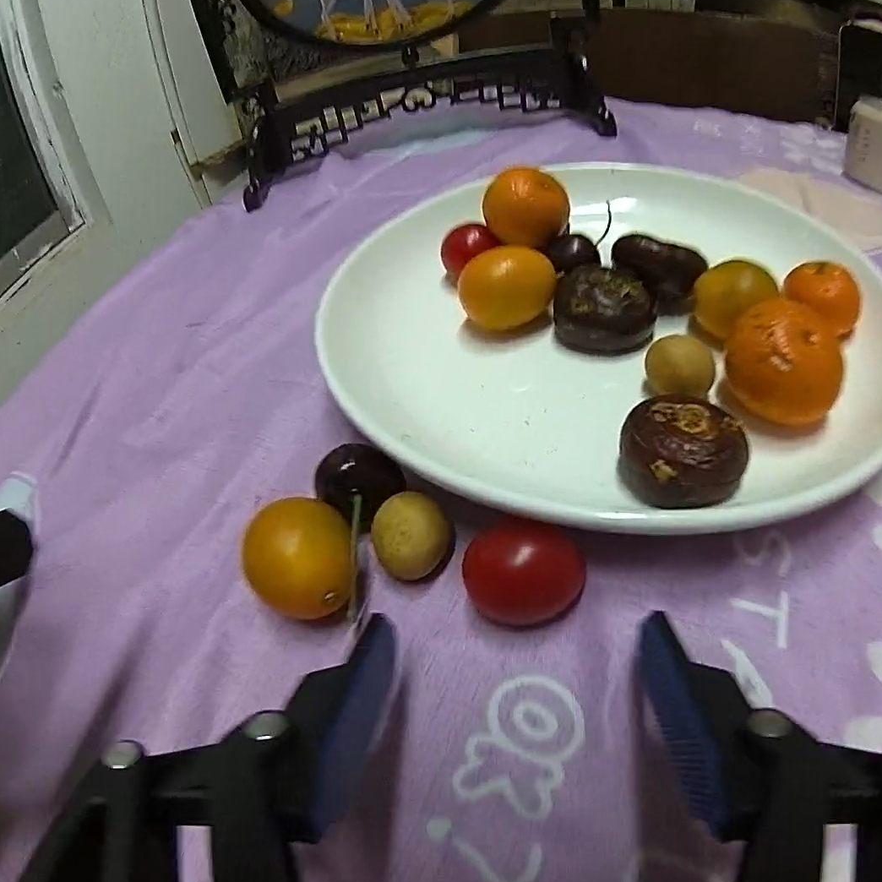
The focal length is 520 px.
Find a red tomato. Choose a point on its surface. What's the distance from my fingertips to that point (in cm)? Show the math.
Where the fingertips would meet: pixel (523, 635), depth ≈ 12.9 cm
Red tomato: pixel (521, 571), depth ≈ 13.1 cm
Ahead = object depth - fingertip depth = 13.1 - 12.9 = 0.2 cm
Right of the fingertips ≈ -0.1 cm
Down from the fingertips ≈ -1.6 cm
Distance = √(ahead² + right² + down²) = √(0.2² + (-0.1)² + (-1.6)²) = 1.6 cm
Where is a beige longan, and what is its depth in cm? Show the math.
Position in the image: (408, 533)
Opposite edges: (387, 499), (434, 573)
Span in pixels = √((434 - 387)² + (573 - 499)²) = 88 px
Physical span ≈ 2.6 cm
Distance = focal length · physical span / span in pixels = 520 · 2.6 / 88 = 15.4 cm
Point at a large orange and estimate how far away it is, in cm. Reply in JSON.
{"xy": [784, 362], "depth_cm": 14.8}
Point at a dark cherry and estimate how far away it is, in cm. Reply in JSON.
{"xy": [357, 479], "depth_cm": 15.4}
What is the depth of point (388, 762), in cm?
12.4
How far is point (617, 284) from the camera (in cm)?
19.1
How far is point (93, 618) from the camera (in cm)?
15.3
